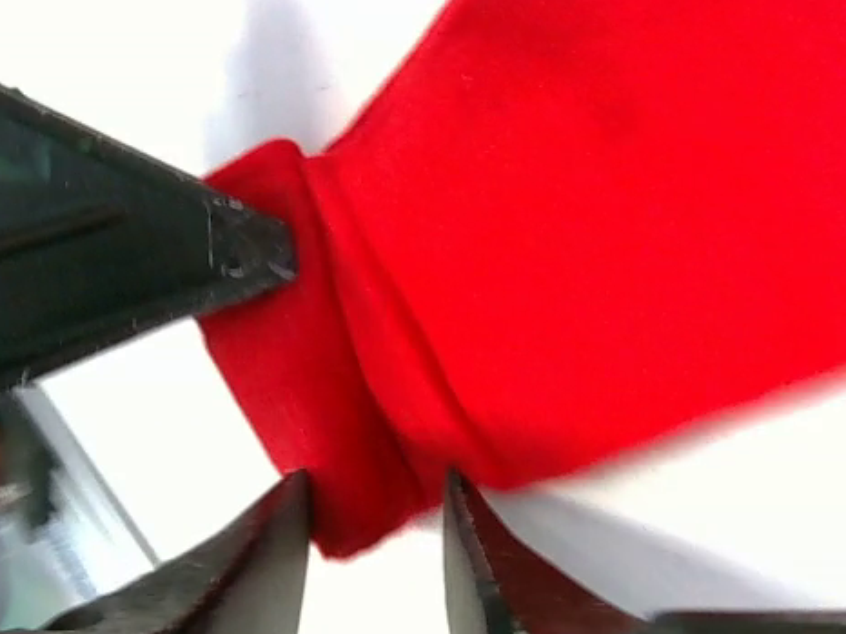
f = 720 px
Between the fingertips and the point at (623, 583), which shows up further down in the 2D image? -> the point at (623, 583)
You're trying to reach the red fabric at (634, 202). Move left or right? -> right
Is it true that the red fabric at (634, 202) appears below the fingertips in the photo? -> no
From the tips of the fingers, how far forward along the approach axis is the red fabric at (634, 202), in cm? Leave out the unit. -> 1.1
